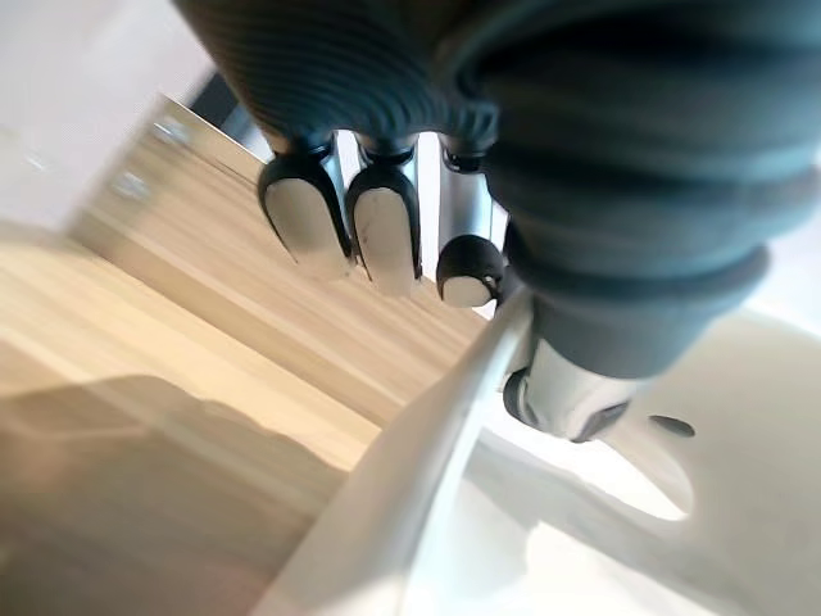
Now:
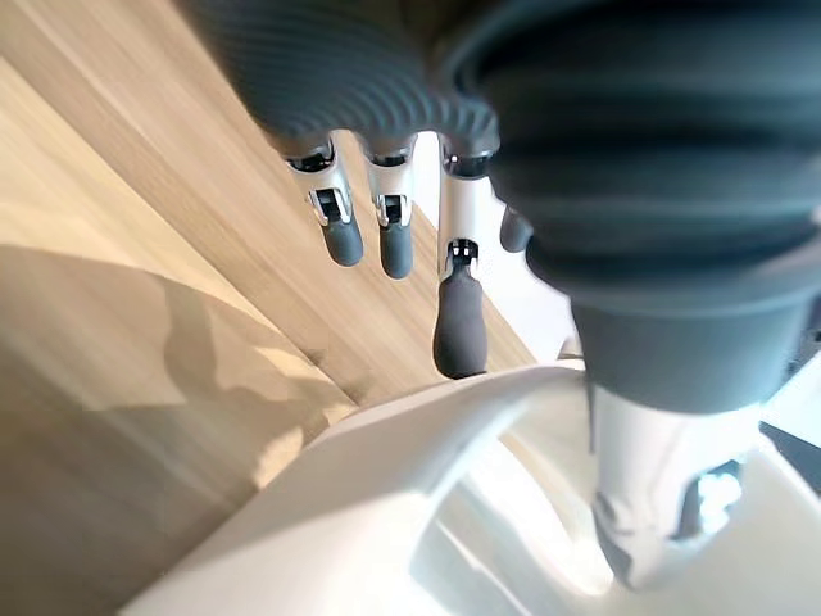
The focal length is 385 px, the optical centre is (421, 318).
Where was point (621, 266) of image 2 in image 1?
on the gripper
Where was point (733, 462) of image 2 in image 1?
on the gripper
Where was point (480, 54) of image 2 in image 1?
on the gripper
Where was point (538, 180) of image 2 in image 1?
on the gripper
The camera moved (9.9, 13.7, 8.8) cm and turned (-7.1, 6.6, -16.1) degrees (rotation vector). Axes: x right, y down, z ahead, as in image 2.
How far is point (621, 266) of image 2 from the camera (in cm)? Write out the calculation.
Match in image 1: it moves with the camera, so can't triangulate
Depth ~ 4.8 cm
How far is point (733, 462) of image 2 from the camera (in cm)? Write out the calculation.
Match in image 1: it moves with the camera, so can't triangulate
Depth ~ 6.1 cm
